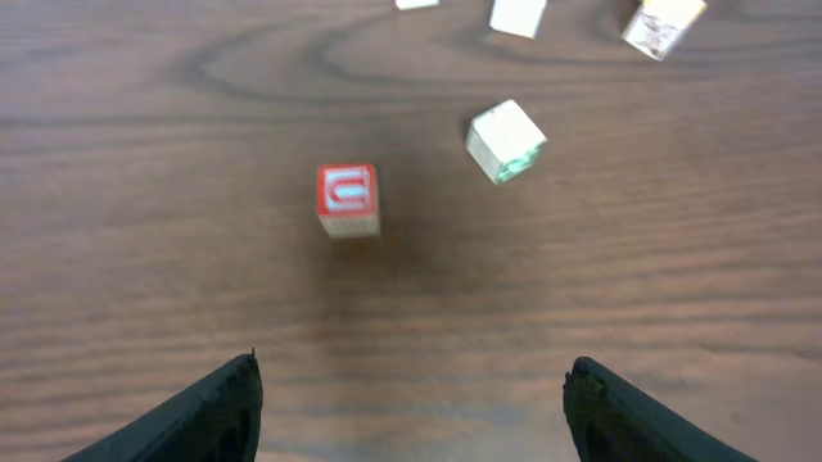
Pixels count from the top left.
Prompt: Claim one: the whitish block seen at (506,141) sits left of the cube seen at (347,181). Claim two: the whitish block seen at (506,141) sits right of the cube seen at (347,181). Which claim is true, the first claim or the second claim?
Response: the second claim

Prompt: If the robot visits the whitish block seen at (506,141) first and then the cube seen at (347,181), which way does it travel between them, left or right?
Response: left

